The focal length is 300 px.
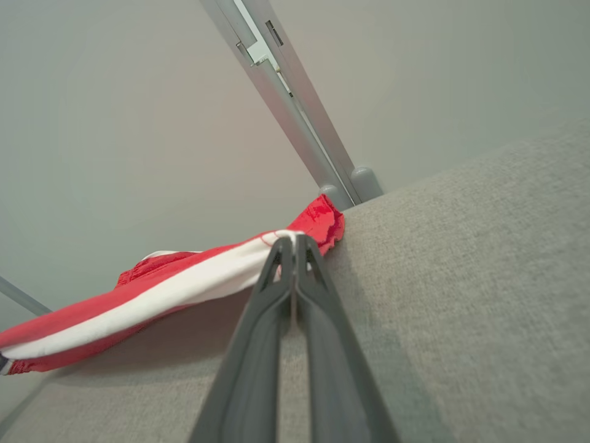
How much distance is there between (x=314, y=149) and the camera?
515 mm

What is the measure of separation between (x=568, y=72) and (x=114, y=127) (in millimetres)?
701

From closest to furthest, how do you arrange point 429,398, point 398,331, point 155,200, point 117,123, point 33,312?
point 429,398
point 398,331
point 117,123
point 155,200
point 33,312

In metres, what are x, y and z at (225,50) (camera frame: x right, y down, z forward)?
(-0.101, -0.247, 0.429)

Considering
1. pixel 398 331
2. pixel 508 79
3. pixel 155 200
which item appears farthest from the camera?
pixel 155 200

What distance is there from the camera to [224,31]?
0.415 m

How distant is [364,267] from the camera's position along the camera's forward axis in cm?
18.0

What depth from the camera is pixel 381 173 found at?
1.765ft

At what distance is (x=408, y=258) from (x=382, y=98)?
36.4 cm

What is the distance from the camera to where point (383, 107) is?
0.468m

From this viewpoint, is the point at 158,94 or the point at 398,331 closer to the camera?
the point at 398,331

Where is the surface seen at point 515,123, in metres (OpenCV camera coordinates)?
(0.337, -0.149, 0.464)

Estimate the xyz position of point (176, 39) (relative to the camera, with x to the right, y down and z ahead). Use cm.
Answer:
(-17.1, -26.2, 42.1)

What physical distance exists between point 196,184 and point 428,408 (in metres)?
0.534

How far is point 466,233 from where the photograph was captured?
0.529 feet

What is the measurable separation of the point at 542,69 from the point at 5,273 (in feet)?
4.074

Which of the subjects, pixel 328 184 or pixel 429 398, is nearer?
pixel 429 398

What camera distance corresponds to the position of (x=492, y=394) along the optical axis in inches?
3.95

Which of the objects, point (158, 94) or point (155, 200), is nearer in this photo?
point (158, 94)

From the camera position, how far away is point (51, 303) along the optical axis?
837 millimetres

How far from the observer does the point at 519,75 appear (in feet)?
1.390

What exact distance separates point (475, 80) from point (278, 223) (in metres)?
0.395

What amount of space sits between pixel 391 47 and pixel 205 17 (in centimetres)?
26.0
